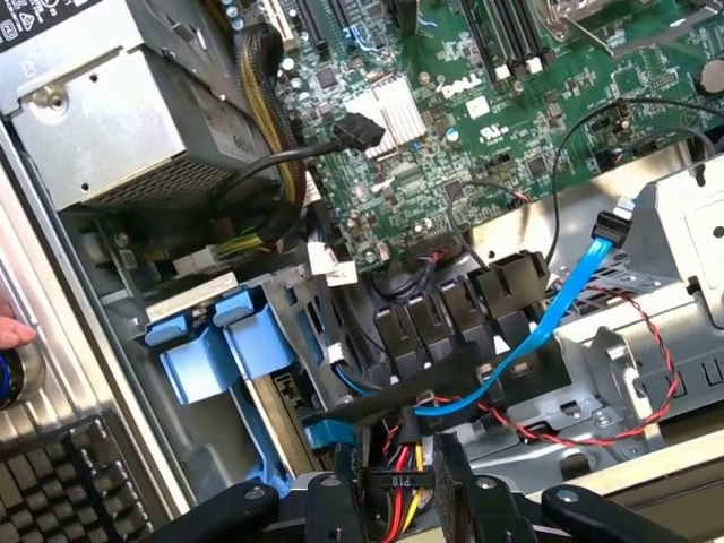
The 3D distance between the green motherboard at (453, 103) and the spot at (594, 507) comes to 27.6cm.
In this image, the depth of the green motherboard at (453, 103) is roughly 30.7cm.
The actual distance between the disk at (210, 358) and the spot at (267, 43) is close to 16.8cm.
Of the spot at (220, 127) and the disk at (210, 358), the one nearer the lens is the disk at (210, 358).
The camera sees the spot at (231, 210) at a depth of 28.9cm.
From the camera's viewpoint, the closer of the spot at (384, 197) and the spot at (540, 451) is the spot at (540, 451).
